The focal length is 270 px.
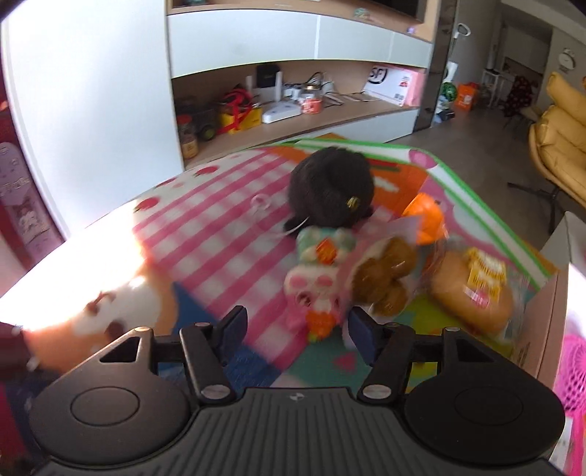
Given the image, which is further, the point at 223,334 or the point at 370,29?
the point at 370,29

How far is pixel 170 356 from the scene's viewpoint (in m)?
0.07

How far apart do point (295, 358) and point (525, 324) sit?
0.646ft

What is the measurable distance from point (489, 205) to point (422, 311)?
1.50 m

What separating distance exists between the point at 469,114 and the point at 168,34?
11.725 feet

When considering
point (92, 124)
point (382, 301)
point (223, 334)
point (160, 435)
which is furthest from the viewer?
point (92, 124)

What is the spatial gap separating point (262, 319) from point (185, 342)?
10.4 cm

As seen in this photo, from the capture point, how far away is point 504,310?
15.7 centimetres

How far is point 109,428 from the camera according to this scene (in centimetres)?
3.5

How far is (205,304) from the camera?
0.18 m

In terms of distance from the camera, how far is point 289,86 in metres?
1.20

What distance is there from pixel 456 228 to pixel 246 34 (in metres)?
0.81

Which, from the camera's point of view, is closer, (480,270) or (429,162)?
(480,270)

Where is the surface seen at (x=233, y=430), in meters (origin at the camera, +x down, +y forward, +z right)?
(0.034, 0.042, -0.012)

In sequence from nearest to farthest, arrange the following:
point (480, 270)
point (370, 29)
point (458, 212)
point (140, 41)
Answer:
point (480, 270) < point (458, 212) < point (140, 41) < point (370, 29)

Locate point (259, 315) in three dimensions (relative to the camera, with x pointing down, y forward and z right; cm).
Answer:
(4.7, 18.2, -2.5)

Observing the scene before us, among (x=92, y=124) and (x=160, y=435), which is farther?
(x=92, y=124)

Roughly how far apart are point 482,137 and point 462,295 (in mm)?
2851

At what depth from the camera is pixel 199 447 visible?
37 mm

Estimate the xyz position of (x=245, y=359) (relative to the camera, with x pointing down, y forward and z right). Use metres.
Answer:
(0.071, 0.159, -0.032)

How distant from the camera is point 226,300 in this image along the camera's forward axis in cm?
18.8

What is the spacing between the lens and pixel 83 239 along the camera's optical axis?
21.9 cm

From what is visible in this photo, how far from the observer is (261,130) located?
101.6 centimetres
